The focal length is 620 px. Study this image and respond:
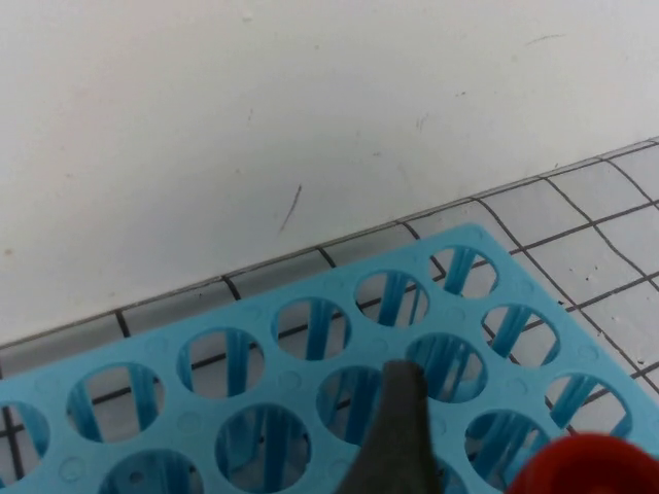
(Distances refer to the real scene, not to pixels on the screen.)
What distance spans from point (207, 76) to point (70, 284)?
0.357 feet

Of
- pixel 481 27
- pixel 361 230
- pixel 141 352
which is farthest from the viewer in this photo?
pixel 361 230

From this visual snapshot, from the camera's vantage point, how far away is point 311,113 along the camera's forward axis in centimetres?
25.7

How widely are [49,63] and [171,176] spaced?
0.064m

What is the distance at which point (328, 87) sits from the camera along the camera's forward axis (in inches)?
9.92

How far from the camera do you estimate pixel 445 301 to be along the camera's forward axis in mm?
219

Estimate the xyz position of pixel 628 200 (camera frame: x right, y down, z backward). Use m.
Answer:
(0.176, -0.032, -0.377)

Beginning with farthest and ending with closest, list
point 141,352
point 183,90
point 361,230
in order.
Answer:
point 361,230
point 183,90
point 141,352

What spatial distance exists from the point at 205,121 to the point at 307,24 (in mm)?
52

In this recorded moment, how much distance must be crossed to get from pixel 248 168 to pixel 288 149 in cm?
1.9

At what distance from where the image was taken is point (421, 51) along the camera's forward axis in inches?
10.27

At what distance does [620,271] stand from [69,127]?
0.909 ft

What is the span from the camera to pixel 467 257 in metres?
0.253

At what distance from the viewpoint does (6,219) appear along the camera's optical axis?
226mm

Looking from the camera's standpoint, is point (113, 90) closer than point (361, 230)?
Yes

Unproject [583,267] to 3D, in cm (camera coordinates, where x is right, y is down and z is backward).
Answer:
(13.3, 0.7, -33.7)

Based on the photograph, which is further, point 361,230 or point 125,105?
point 361,230

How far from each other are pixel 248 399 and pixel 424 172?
0.178 m

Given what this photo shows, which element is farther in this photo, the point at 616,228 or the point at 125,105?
the point at 616,228

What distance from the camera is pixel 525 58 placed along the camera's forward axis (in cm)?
29.4

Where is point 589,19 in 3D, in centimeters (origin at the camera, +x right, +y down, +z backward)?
(11.9, -11.0, -29.5)

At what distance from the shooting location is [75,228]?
24.4cm

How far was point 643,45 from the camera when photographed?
1.085ft
